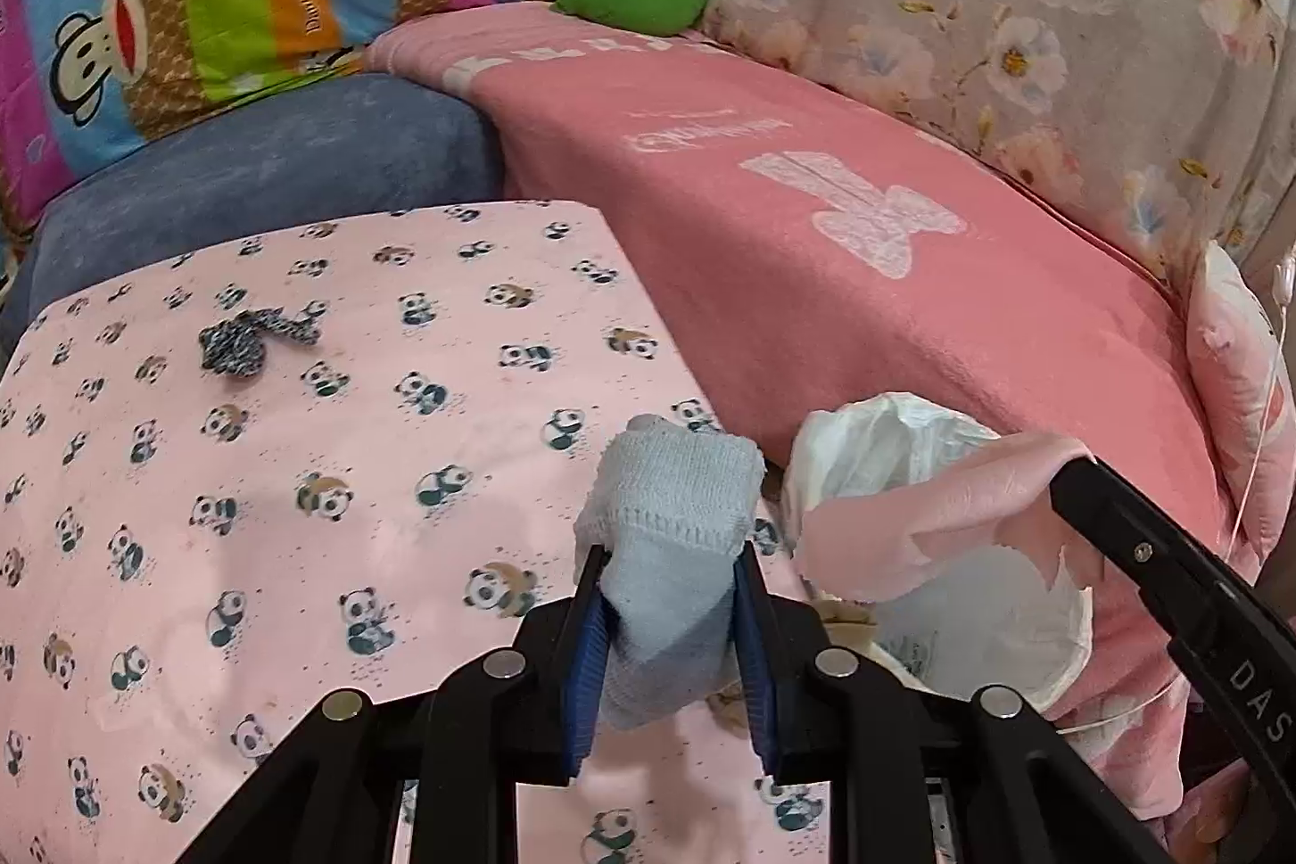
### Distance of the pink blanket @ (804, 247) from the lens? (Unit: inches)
18.0 inches

